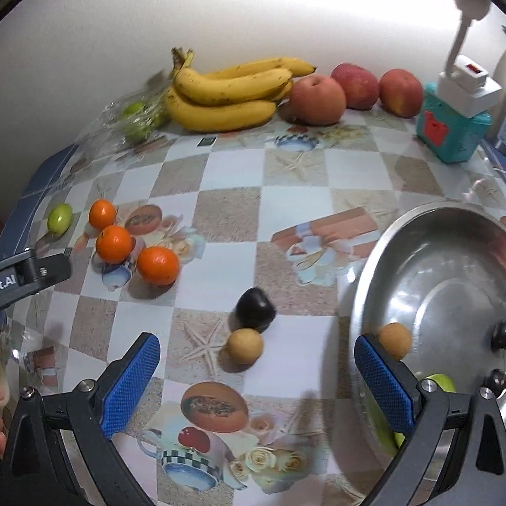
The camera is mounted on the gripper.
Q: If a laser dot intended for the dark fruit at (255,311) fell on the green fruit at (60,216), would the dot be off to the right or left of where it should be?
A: Left
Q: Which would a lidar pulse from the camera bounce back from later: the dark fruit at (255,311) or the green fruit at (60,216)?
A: The green fruit
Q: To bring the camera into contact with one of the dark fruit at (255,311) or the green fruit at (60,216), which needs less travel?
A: The dark fruit
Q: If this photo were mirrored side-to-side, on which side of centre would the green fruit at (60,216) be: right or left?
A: Right
